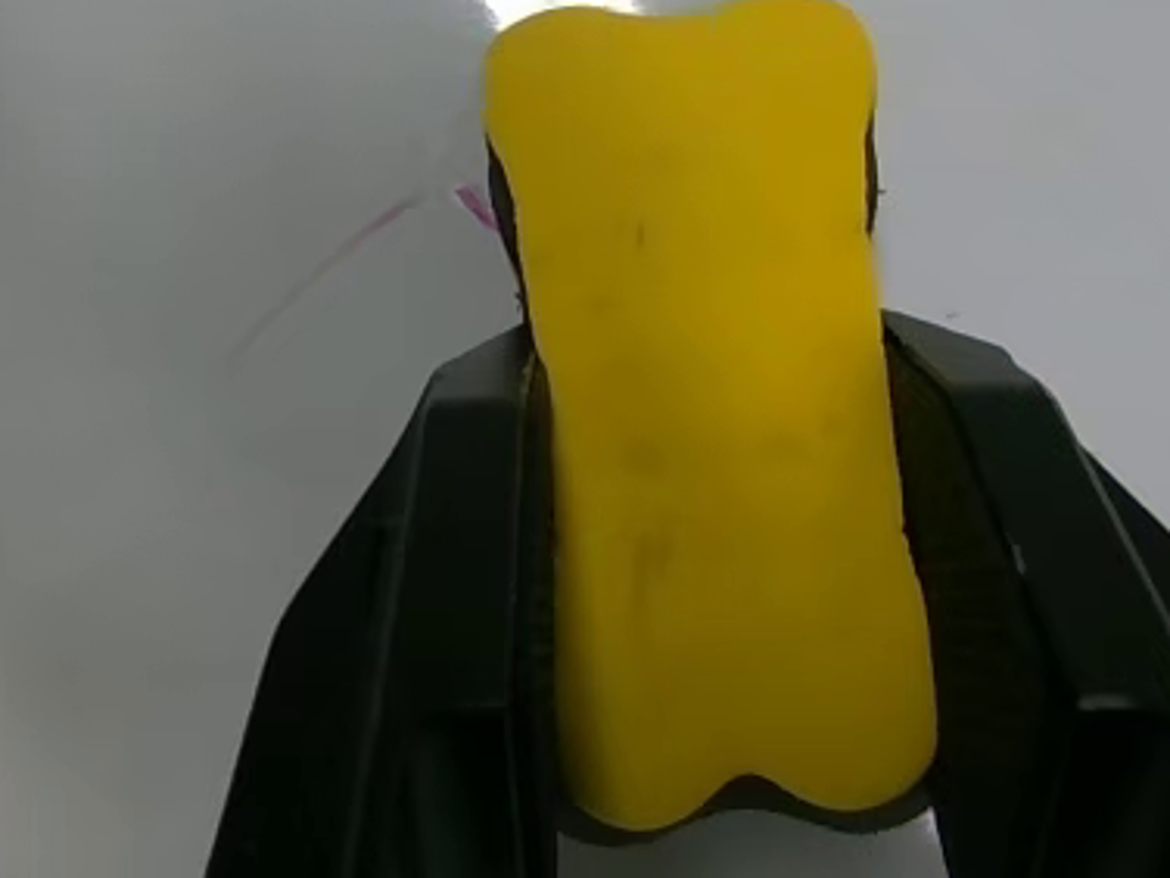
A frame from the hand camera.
Edge to edge, the eraser spans 1 inch.
The longest measurement of the eraser is around 2 inches.
